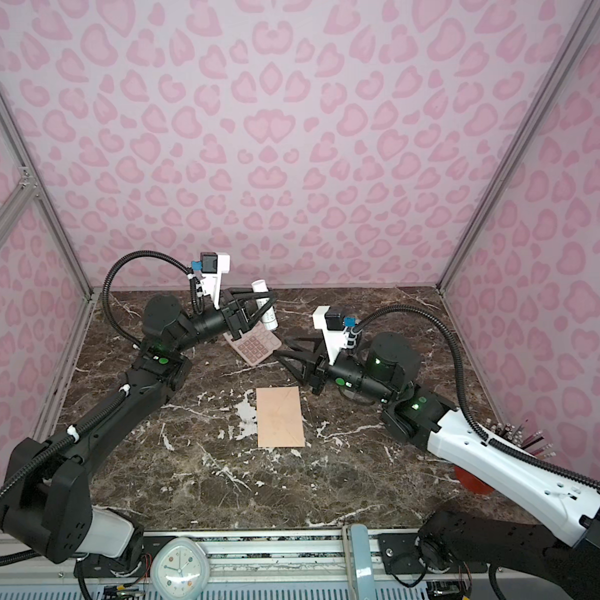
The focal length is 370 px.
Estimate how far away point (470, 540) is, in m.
0.587
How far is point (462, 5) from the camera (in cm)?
72.4
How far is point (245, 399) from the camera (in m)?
0.974
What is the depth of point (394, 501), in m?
0.814
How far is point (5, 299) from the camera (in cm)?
88.2
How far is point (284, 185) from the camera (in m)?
1.002
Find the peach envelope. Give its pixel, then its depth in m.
(280, 423), 0.929 m
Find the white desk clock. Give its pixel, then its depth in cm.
(180, 570), 70.5 cm
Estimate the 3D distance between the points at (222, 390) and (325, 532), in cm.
40.3
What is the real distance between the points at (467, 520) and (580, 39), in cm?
92.9
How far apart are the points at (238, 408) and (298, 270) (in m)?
0.506
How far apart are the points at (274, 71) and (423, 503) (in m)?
0.990
